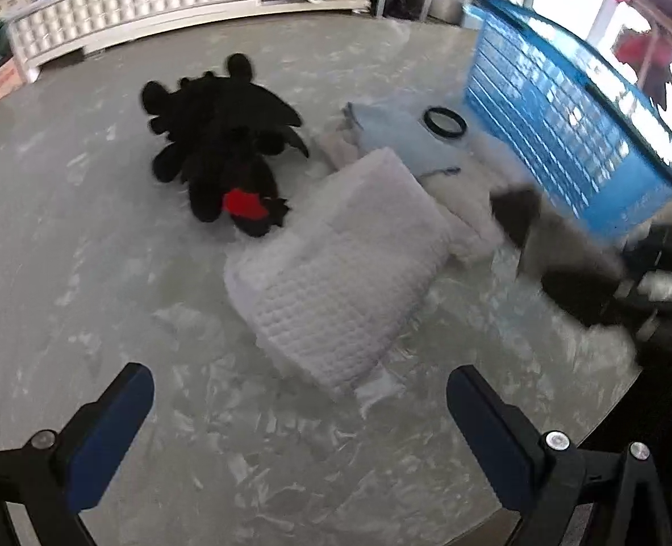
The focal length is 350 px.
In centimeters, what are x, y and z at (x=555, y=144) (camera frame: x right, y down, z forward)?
(18.2, -10.1, 22.9)

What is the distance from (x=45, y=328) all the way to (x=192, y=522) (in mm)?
133

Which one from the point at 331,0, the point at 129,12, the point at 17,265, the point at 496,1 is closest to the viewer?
the point at 17,265

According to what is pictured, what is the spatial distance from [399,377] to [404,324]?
0.028m

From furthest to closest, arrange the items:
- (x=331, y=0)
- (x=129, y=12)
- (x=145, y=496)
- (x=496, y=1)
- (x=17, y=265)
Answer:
(x=331, y=0), (x=129, y=12), (x=496, y=1), (x=17, y=265), (x=145, y=496)

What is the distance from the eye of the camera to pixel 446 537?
0.130 meters

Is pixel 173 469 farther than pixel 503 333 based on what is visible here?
No

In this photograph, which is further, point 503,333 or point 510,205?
point 503,333

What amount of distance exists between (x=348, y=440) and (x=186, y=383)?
8.2cm

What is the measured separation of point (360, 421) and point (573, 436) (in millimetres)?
141

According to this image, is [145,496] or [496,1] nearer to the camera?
[145,496]

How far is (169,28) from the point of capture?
1.073 meters

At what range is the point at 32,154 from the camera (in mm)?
206

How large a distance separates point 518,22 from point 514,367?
0.267 metres

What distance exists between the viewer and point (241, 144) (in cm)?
19.2

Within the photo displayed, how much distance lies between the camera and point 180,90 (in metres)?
0.200

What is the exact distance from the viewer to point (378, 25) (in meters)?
0.405

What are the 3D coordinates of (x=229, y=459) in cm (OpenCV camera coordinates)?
(-4.6, 8.6, 13.8)

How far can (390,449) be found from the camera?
15.2 centimetres

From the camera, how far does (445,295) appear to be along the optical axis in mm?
198

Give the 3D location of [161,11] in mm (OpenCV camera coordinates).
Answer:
(-680, -1076, 996)

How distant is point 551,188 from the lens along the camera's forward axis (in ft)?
0.811

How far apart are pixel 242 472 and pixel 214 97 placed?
21.8 cm
